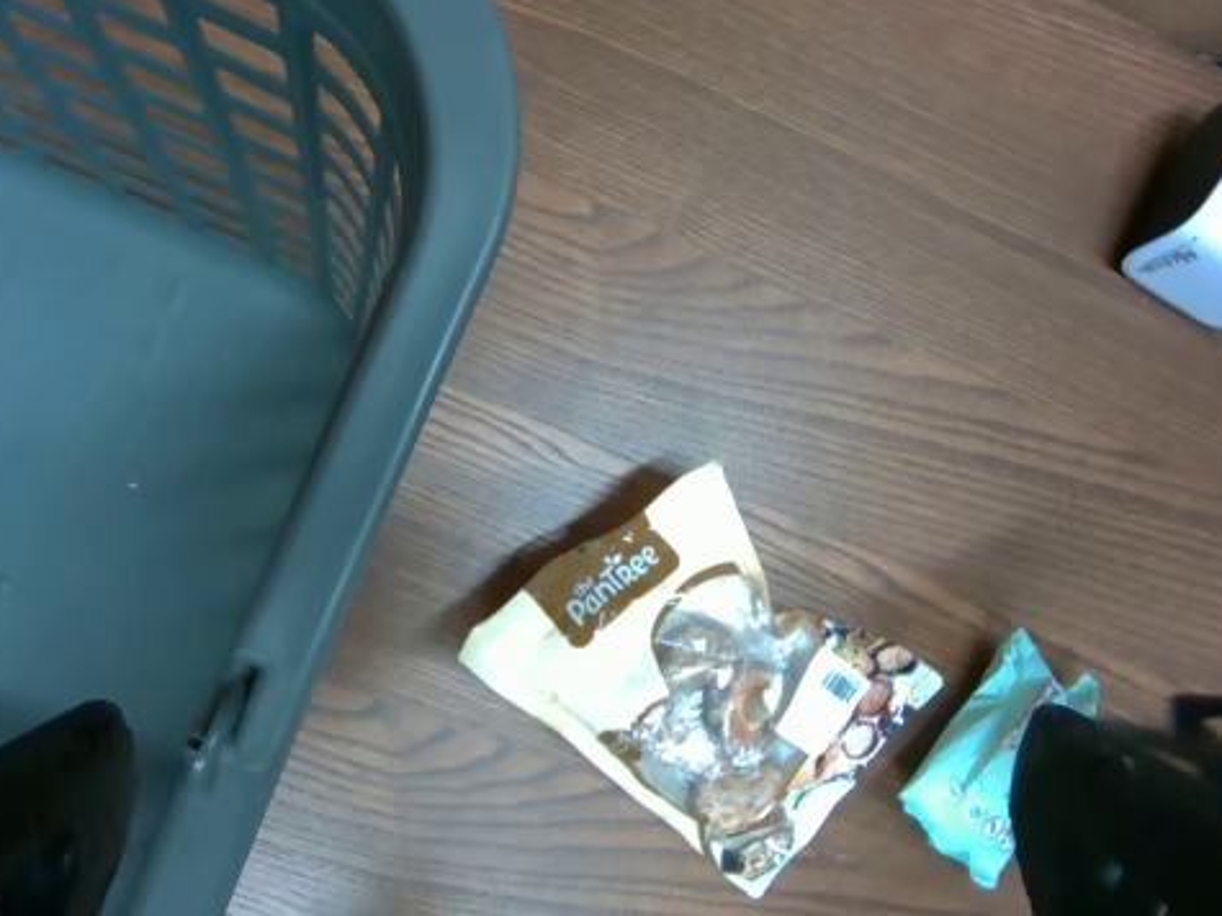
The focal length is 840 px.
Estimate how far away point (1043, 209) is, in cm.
49.8
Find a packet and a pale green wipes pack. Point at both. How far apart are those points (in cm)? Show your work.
Packet: at (726, 701), depth ≈ 41.7 cm
Pale green wipes pack: at (955, 796), depth ≈ 43.9 cm
Gap across the image ≈ 13.9 cm
Depth gap = 43.9 − 41.7 = 2.2 cm
Straight-line distance = √(gap across the image² + depth gap²) = √(13.9² + 2.2²) = 14.1 cm
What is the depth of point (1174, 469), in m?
0.503
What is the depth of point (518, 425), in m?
0.439
